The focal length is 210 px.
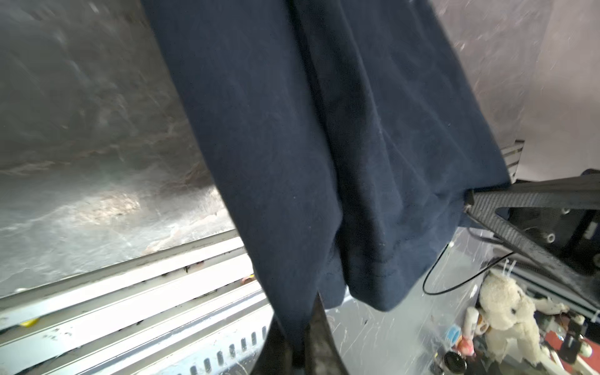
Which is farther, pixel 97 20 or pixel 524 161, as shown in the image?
pixel 524 161

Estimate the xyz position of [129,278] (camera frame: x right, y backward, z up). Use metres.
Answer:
(-0.114, -0.141, -0.061)

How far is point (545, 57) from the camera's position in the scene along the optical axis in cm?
42.1

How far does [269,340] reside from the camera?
0.207 feet

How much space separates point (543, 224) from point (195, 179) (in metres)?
0.228

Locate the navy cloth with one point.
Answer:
(324, 146)

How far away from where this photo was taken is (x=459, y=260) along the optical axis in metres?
0.449

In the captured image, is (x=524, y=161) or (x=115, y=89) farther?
(x=524, y=161)

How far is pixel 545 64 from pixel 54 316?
2.549ft

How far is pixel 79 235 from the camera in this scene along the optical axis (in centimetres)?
12.4

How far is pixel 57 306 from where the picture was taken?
0.411ft

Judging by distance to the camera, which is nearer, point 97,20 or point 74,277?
point 97,20

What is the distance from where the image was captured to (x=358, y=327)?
0.304 m

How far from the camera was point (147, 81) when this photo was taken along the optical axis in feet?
0.401

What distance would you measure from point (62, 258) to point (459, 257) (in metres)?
0.589

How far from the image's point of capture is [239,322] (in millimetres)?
195

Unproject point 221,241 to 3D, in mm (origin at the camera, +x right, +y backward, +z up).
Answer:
(-62, -168, -44)

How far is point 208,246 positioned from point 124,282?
55 mm
